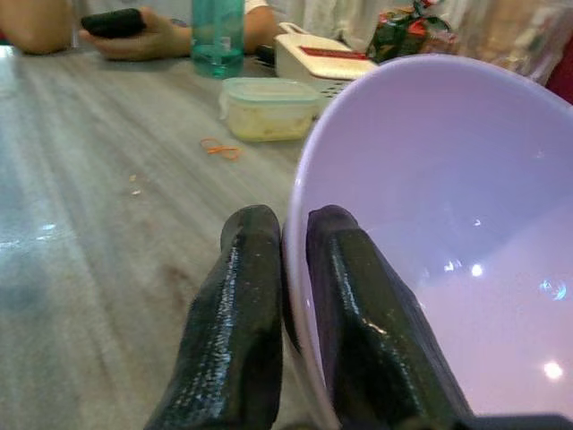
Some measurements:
So how far away from us is the lilac bowl @ column 430, row 225 in this picture? Answer in m.
0.143 m
The point at column 123, row 31 is how far from the camera? Answer in m.
0.464 m
How far would I have to move to get from the point at column 148, row 49 to the lilac bowl @ column 430, row 225 in a straight line? Answer in m.
0.488 m
Camera-wise, the point at column 423, row 206 or the point at column 292, row 277, which is closer?
The point at column 292, row 277
how far away is the point at column 206, row 73 from the camera in this shot
Answer in m.
0.478 m
What's the distance to the point at column 301, row 205 from the camera position? Answer in m.
0.087 m
What is the Euclidean distance between the point at column 423, row 206 and the point at column 65, row 394? Answer in m.
0.151 m
From the point at column 292, row 277, how far is the point at column 301, row 205? Answer in m.
0.018 m
